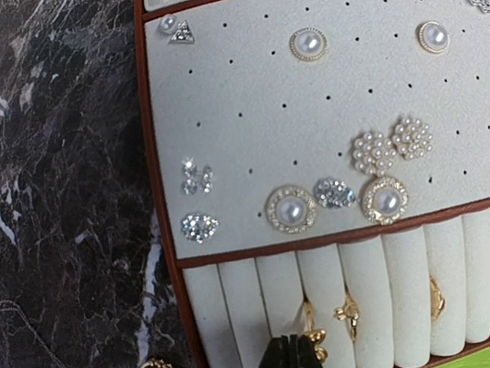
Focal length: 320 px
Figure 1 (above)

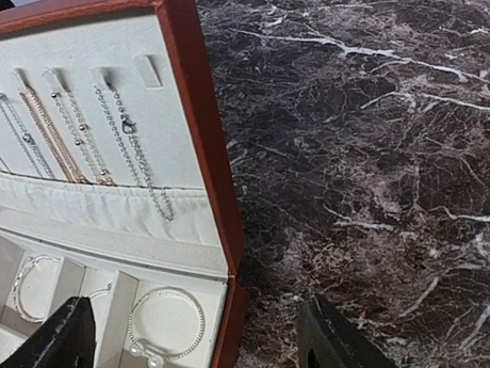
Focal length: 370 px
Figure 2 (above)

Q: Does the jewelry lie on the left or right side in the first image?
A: Right.
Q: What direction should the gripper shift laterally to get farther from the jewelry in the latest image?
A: Right.
